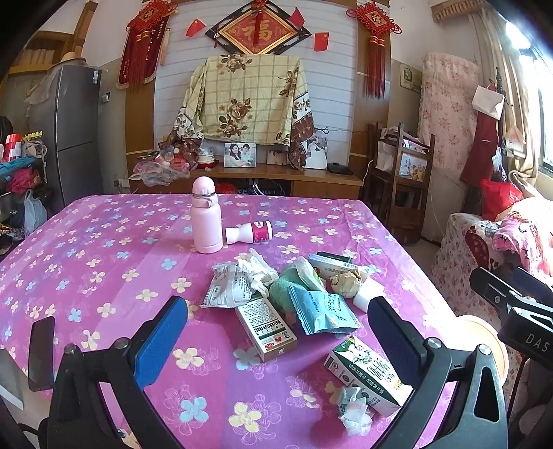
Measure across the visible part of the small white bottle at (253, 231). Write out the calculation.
Actual span ≈ 11.2 cm
Opposite edges: (224, 235), (272, 230)
Apparent span = √((272 − 224)² + (235 − 230)²) = 48 px
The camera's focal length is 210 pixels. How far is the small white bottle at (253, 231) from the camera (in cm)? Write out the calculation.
Distance = focal length × actual span ÷ apparent span = 210 × 11.2 ÷ 48 = 49.0 cm
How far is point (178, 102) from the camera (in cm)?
138.8
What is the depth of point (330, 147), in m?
1.666
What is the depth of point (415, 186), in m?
1.342
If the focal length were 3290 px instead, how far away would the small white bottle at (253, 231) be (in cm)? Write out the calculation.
Distance = focal length × actual span ÷ apparent span = 3290 × 11.2 ÷ 48 = 767.7 cm
